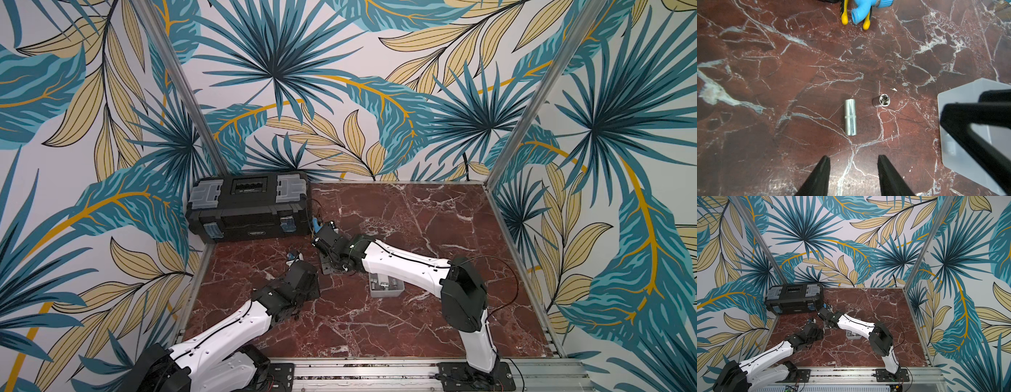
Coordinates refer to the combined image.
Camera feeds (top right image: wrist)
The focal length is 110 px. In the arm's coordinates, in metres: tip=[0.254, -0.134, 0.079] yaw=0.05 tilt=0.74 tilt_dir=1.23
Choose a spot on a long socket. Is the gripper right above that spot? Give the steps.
Long socket: at (850, 117)
Going straight down, the gripper lands at: (838, 144)
Offset right in the picture ≈ 0.014 m
Offset up in the picture ≈ 0.035 m
Picture right, in the arm's axes = (cos(yaw), sin(yaw)) = (cos(0.05), sin(0.05)) = (0.999, 0.050)
Picture up, in the arm's axes = (-sin(yaw), cos(yaw)) = (-0.050, 0.999)
Move = offset right × picture right + offset up × picture up = 0.014 × (0.999, 0.050) + 0.035 × (-0.050, 0.999) = (0.012, 0.036) m
Goal = tip + move = (0.254, -0.134) + (0.012, 0.036) = (0.266, -0.098) m
Length of the move = √(0.012² + 0.036²) = 0.038 m
Lined up (within 0.02 m)? 0.038 ≥ 0.02, so no
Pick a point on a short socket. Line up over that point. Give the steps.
Short socket: at (882, 101)
Going straight down, the gripper lands at: (838, 144)
Offset right in the picture ≈ 0.060 m
Offset up in the picture ≈ 0.057 m
Picture right, in the arm's axes = (cos(yaw), sin(yaw)) = (cos(0.05), sin(0.05)) = (0.999, 0.050)
Picture up, in the arm's axes = (-sin(yaw), cos(yaw)) = (-0.050, 0.999)
Move = offset right × picture right + offset up × picture up = 0.060 × (0.999, 0.050) + 0.057 × (-0.050, 0.999) = (0.057, 0.060) m
Goal = tip + move = (0.254, -0.134) + (0.057, 0.060) = (0.311, -0.074) m
Length of the move = √(0.057² + 0.060²) = 0.083 m
Lined up already (within 0.02 m)? 0.083 ≥ 0.02, so no
